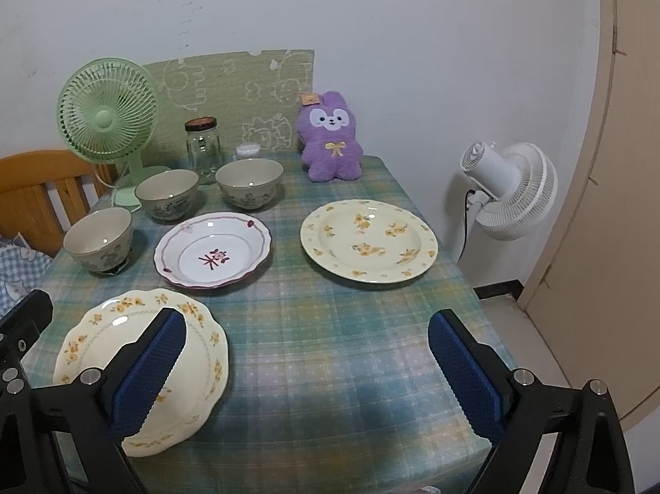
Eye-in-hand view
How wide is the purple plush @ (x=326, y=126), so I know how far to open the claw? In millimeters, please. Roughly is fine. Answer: 118 millimetres.
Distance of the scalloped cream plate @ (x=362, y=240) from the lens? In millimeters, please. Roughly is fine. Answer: 482 millimetres.
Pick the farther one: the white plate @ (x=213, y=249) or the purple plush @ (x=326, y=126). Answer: The purple plush.
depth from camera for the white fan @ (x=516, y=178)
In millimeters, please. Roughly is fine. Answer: 652 millimetres.
